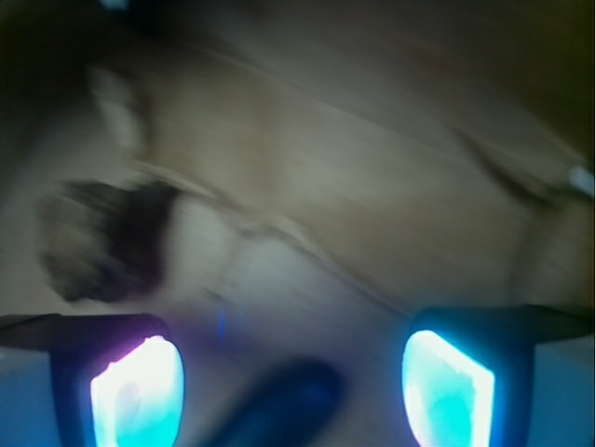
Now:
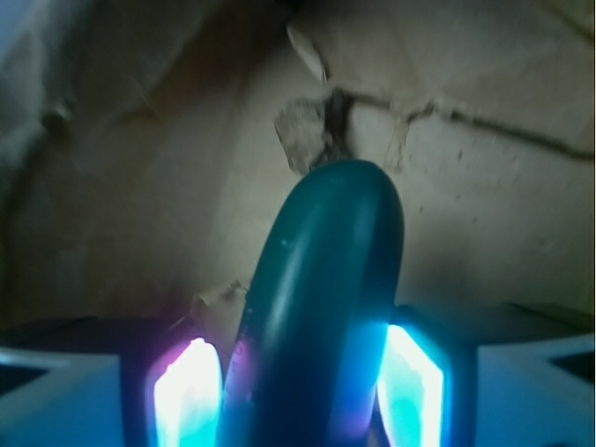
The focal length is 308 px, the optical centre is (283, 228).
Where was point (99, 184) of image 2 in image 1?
out of view
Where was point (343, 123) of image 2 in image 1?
[169, 216]
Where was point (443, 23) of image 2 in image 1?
[323, 120]
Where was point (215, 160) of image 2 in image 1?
out of view
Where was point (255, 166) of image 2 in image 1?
[30, 248]
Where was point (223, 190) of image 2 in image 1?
out of view
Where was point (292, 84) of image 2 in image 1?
[112, 142]
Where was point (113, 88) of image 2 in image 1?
out of view
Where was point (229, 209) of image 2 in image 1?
out of view
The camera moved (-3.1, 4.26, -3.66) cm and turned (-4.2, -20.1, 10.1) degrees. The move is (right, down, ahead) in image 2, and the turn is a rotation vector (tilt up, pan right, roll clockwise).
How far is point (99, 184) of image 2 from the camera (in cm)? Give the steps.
Match in image 1: out of view, so can't triangulate
Estimated depth ~ 12.3 cm
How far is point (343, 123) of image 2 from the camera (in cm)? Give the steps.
Match in image 1: (169, 216)
Lens distortion: small
With the camera's turn undone = (169, 216) rotated by (4.2, 20.1, -10.1) degrees = (279, 204)
Disparity in y = 204 - 123 = 81 px
Pixels from centre = 204 - 228 = -24 px
Depth = (focal length * move down - pixels from centre * move ahead) / disparity = (308 * 4.26 - (-24) * (-3.66)) / 81 = (1312.08 - 87.84) / 81 = 1224.24 / 81 = 15.1 cm
